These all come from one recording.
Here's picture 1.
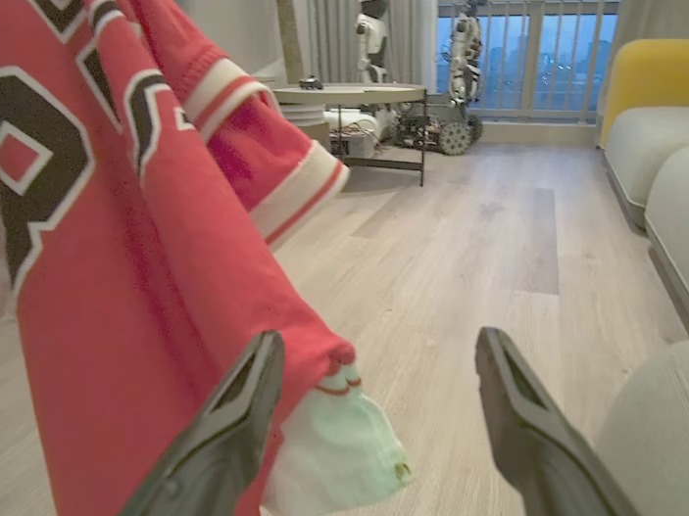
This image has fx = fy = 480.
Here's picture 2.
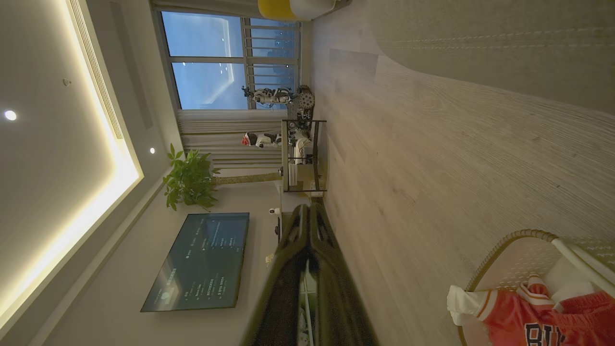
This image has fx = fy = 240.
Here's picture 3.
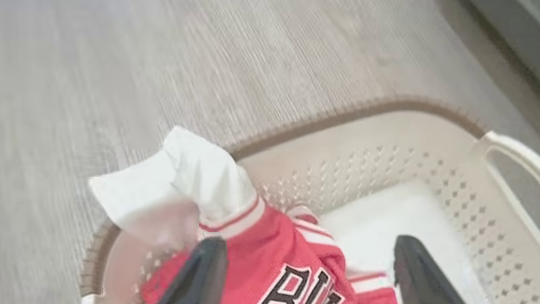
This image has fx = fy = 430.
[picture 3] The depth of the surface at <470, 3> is 572 mm.
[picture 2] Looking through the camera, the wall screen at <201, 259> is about 2397 mm away.
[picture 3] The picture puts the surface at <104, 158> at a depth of 479 mm.
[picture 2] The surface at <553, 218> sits 425 mm from the camera.
